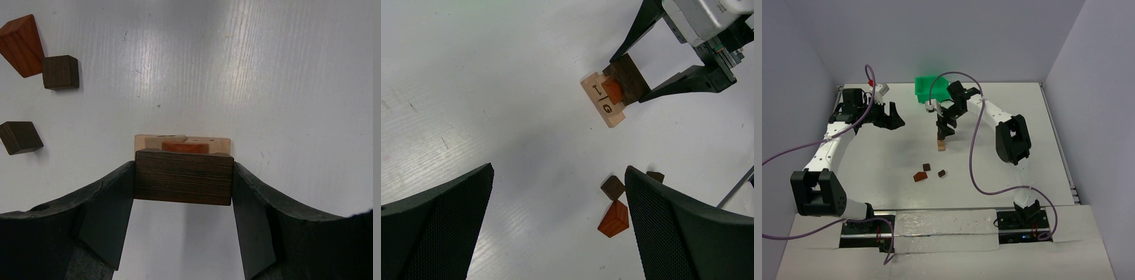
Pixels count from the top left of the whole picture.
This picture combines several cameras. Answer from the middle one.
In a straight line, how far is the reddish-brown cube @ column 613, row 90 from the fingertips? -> 20.2 cm
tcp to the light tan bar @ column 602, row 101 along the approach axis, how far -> 19.0 cm
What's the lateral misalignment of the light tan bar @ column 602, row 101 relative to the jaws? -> right by 5.8 cm
